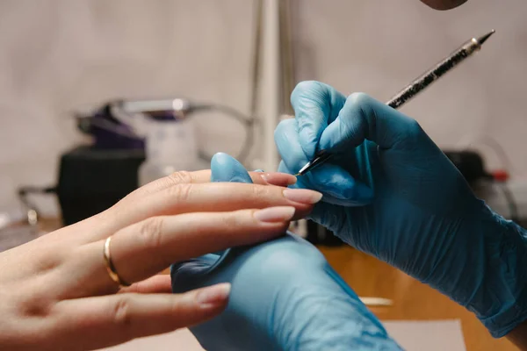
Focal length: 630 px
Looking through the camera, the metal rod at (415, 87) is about 0.28 metres away.
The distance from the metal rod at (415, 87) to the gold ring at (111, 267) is 0.15 metres.
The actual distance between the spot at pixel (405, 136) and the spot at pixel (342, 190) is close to 0.04 metres.
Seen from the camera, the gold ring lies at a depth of 0.24 metres.
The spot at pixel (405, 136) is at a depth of 0.27 metres.
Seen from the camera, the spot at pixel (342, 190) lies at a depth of 0.27 metres.
